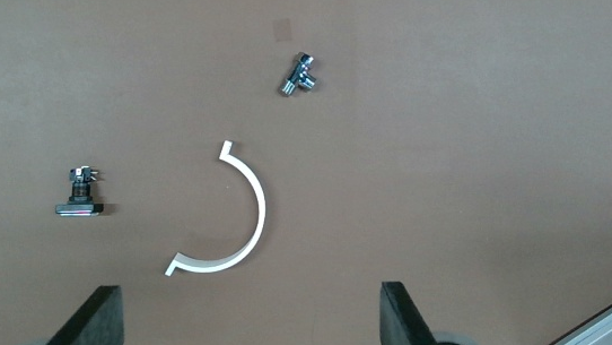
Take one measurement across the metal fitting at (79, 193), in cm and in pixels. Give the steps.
Real size ≈ 6.2 cm
Edges: (79, 167), (79, 215)
Apparent size = 215 - 167 = 48 px
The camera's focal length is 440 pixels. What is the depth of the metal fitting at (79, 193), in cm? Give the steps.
Depth = focal length × real size / apparent size = 440 × 6.2 / 48 = 56.8 cm
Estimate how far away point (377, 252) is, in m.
0.59
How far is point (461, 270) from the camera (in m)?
0.59
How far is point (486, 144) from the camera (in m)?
0.59
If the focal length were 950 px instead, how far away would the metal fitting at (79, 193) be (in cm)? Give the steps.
Depth = focal length × real size / apparent size = 950 × 6.2 / 48 = 122.7 cm
